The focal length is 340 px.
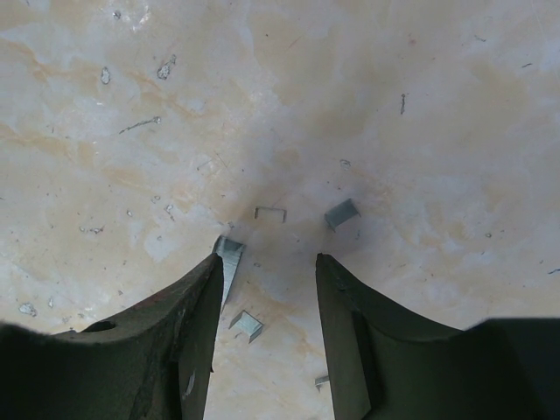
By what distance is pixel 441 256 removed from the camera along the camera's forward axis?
0.15 m

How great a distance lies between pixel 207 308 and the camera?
110mm

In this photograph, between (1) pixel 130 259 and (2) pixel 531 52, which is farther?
(1) pixel 130 259

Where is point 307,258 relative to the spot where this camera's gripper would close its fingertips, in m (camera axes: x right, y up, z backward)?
(0.016, 0.000, -0.004)

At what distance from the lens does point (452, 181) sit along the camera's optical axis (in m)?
0.14

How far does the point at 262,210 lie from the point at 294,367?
0.09m

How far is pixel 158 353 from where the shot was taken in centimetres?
6.4

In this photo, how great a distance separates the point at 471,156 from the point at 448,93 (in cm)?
2.6

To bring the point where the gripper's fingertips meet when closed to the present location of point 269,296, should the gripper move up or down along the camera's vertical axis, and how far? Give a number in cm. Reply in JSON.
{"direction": "down", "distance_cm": 1.9}

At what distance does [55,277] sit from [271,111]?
0.14m

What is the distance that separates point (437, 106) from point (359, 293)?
78 millimetres

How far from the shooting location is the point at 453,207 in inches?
5.50

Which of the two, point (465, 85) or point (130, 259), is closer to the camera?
point (465, 85)

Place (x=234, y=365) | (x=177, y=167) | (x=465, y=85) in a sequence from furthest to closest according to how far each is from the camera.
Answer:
(x=234, y=365), (x=177, y=167), (x=465, y=85)

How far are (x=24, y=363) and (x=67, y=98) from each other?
5.31 inches

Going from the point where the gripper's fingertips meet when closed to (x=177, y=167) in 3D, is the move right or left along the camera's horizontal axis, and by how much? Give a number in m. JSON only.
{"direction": "left", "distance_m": 0.039}

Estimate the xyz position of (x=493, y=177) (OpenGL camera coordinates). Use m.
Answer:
(0.084, 0.014, -0.134)

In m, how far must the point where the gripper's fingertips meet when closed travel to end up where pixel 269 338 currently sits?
0.05

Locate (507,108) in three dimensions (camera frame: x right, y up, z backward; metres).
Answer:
(0.084, 0.039, -0.125)

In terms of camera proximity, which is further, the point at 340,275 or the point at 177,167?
the point at 177,167

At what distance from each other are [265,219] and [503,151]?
3.84 inches

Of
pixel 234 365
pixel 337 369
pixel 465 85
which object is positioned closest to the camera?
pixel 337 369

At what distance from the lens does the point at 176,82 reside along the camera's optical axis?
13.2 cm

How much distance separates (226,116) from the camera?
0.14 m

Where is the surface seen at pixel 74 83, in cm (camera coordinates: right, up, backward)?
(-8.2, 5.2, -13.6)

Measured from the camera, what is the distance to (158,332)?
0.07m

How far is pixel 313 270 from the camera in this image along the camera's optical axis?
6.11 inches
